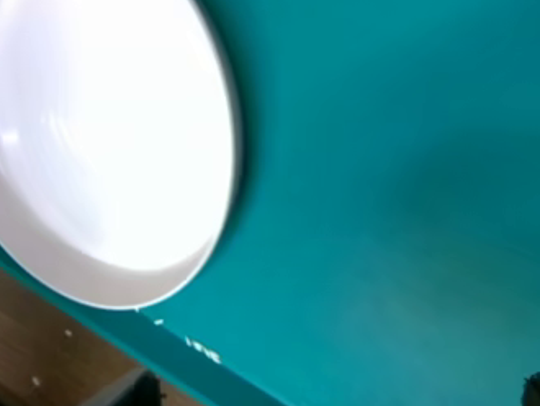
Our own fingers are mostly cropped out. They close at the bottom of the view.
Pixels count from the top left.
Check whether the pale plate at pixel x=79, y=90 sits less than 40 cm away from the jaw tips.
yes
